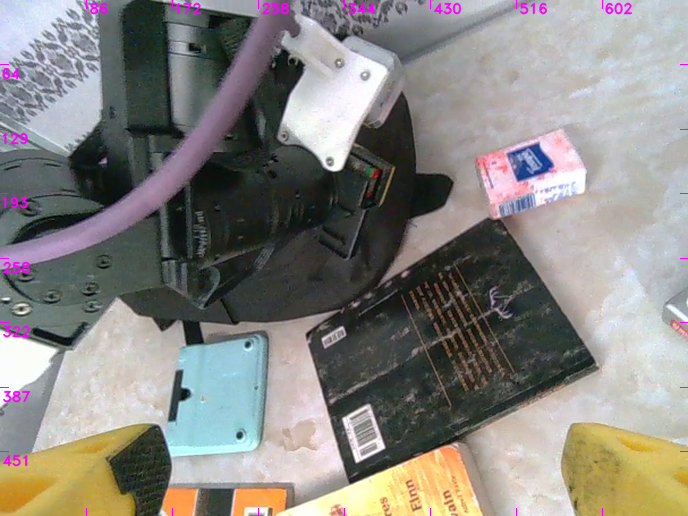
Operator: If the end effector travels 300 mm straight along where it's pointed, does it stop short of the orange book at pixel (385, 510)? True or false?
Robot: false
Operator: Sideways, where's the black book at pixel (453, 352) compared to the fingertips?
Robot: For the black book at pixel (453, 352): 71 mm right.
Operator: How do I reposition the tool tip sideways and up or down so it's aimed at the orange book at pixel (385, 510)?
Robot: The move is 17 mm right and 218 mm down.
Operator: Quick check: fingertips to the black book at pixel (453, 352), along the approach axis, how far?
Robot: Around 217 mm to go.
